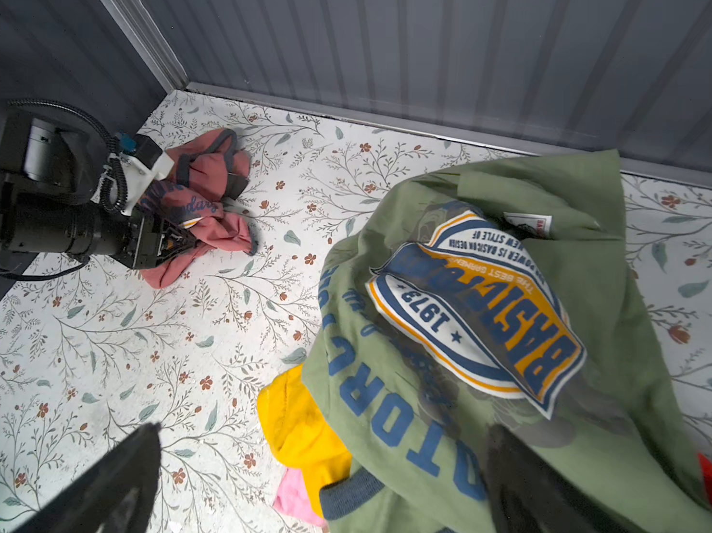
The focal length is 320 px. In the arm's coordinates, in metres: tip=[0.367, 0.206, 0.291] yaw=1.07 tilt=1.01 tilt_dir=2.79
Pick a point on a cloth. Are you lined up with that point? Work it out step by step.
Cloth: pixel (469, 355)
Spot straight below the gripper: (366, 449)
Gap right in the image ≈ 0.068 m
Gap up in the image ≈ 0.047 m
Image right, in the arm's axes = (cos(yaw), sin(yaw)) = (cos(1.07), sin(1.07)) = (0.480, 0.877)
Image up, in the arm's axes = (-sin(yaw), cos(yaw)) = (-0.877, 0.480)
Move = gap right * image right + gap up * image up = 0.068 * (0.480, 0.877) + 0.047 * (-0.877, 0.480) = (-0.009, 0.082) m
New position = tip + move = (0.367, 0.206) + (-0.009, 0.082) = (0.358, 0.288) m
Distance to move = sqrt((-0.009)^2 + 0.082^2) = 0.082 m
Lined up (within 0.02 m)? 0.082 >= 0.02, so no
